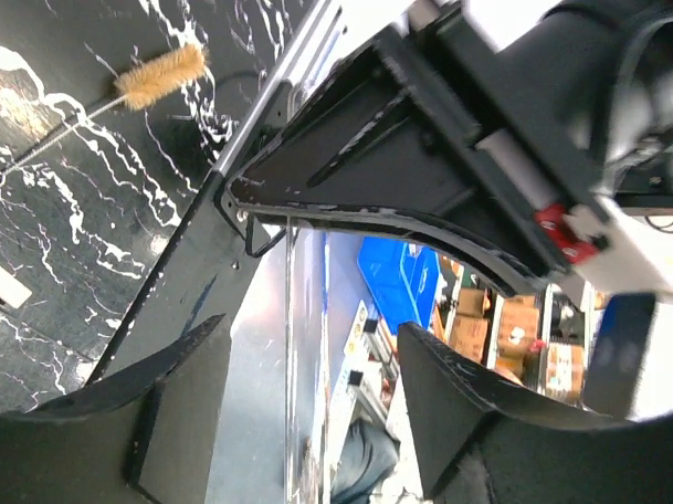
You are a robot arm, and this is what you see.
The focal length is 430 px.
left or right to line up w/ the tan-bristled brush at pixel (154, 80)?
left
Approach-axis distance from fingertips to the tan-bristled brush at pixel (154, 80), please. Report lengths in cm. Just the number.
24
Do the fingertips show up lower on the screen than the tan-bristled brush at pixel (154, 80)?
yes
